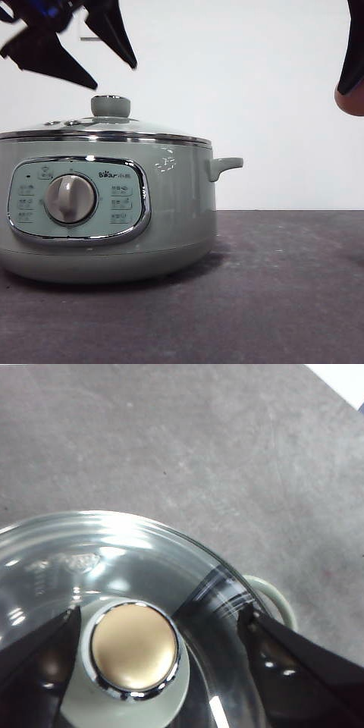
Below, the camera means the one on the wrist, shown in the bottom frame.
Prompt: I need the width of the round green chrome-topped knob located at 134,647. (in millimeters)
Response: 39 millimeters

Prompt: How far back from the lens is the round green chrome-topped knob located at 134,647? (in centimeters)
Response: 15.3 centimeters

